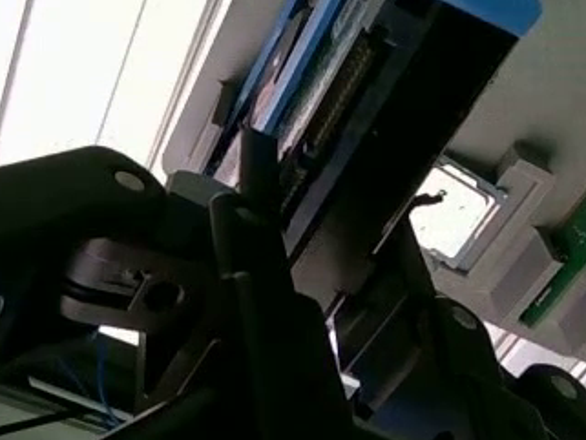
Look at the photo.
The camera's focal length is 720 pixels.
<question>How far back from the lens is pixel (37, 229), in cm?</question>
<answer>9.1</answer>
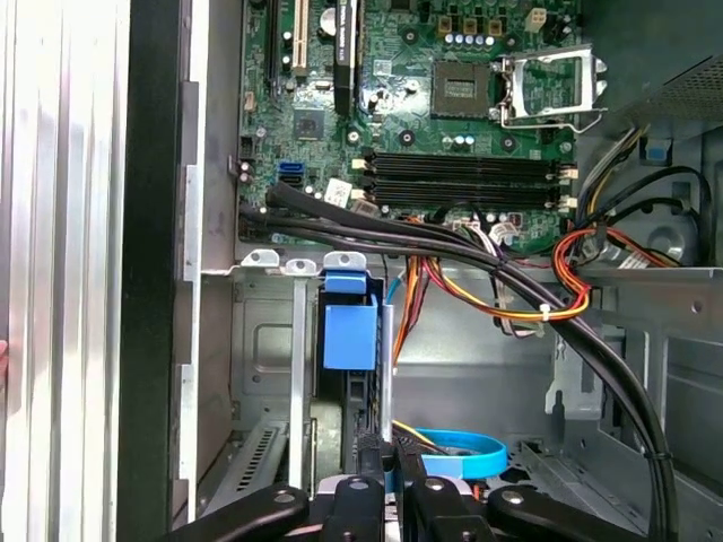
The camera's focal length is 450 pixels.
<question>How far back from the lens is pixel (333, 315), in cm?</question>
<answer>18.2</answer>
